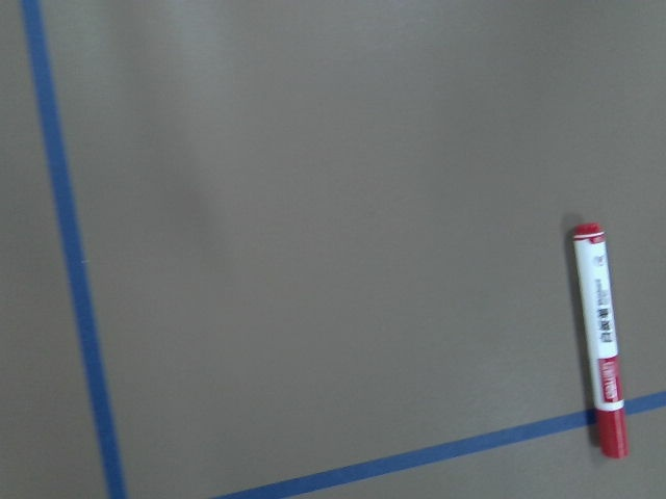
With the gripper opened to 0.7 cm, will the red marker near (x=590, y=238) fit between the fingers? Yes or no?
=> No
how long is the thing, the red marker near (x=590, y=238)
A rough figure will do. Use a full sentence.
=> The longest visible dimension of the red marker near (x=590, y=238) is 15 cm.
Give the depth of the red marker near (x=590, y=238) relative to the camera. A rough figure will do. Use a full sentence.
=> The red marker near (x=590, y=238) appears at a camera distance of 29 cm.
